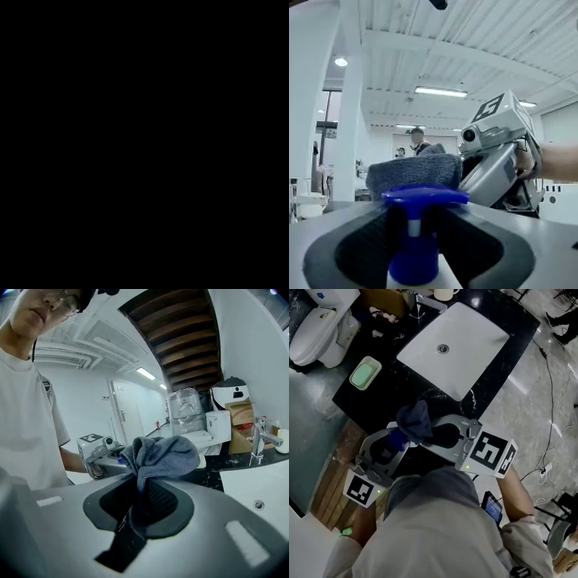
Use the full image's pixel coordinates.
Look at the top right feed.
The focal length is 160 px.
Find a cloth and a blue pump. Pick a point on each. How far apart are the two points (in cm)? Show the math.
Cloth: pixel (413, 170), depth ≈ 11.0 cm
Blue pump: pixel (416, 218), depth ≈ 8.5 cm
Gap in the image plane ≈ 2.2 cm
Depth gap = 11.0 − 8.5 = 2.5 cm
Total distance = √(gap in the image plane² + depth gap²) = √(2.2² + 2.5²) = 3.3 cm
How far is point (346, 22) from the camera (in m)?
1.651
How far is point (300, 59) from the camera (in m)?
1.180
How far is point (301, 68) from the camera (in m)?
1.168
